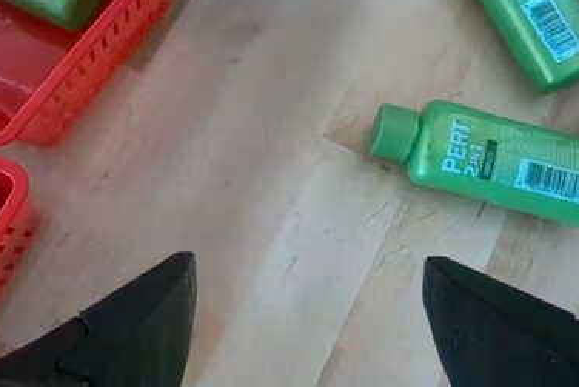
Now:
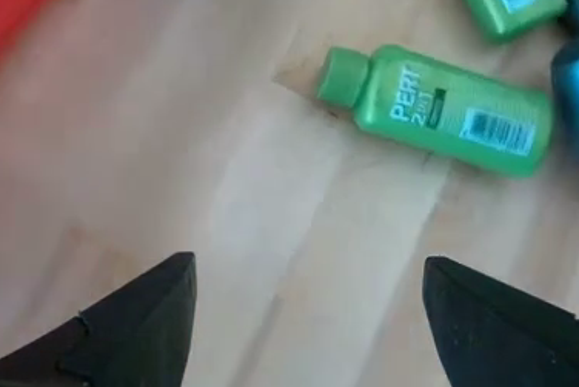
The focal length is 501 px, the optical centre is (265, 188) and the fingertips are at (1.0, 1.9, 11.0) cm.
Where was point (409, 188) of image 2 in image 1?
[464, 239]
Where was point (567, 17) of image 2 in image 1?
out of view
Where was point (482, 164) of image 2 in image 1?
[540, 213]
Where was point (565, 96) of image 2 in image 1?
out of view
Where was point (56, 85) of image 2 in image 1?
[126, 150]
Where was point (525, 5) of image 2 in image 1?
[574, 55]
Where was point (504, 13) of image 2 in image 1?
[552, 63]
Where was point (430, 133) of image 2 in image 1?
[484, 184]
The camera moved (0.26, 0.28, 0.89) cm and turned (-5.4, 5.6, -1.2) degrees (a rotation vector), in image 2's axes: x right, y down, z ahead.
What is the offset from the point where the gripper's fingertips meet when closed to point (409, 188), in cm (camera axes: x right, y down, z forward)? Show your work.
In image 1: (464, 239)
Lens distortion: small
Without the rotation = (464, 239) rotated by (5.4, -5.6, 1.2) degrees = (408, 194)
Disparity in y = 194 − 188 = 6 px, too small to triangulate
Depth ≈ 22.5 cm
Right of the camera = (x − centre x) × depth / focal length = (409 − 265) × 22.5 / 501 = 6.5 cm
Down from the camera = (y − centre y) × depth / focal length = (188 − 188) × 22.5 / 501 = 0.0 cm
From the fingertips = (right, down, depth) − fingertips = (6.5, 0.0, 22.5) − (1.0, 1.9, 11.0) = (5.5, -1.9, 11.5) cm
Would the fingertips close on that exact spot? no
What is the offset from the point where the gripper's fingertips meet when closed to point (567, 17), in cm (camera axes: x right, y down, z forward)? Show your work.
In image 1: out of view, so can't triangulate
Depth ≈ 23.2 cm
Right of the camera ≈ 14.2 cm
Down from the camera ≈ -8.0 cm
From the fingertips = (right, down, depth) − fingertips = (14.2, -8.0, 23.2) − (1.0, 1.9, 11.0) = (13.2, -9.9, 12.2) cm
Would the fingertips close on that exact spot? no
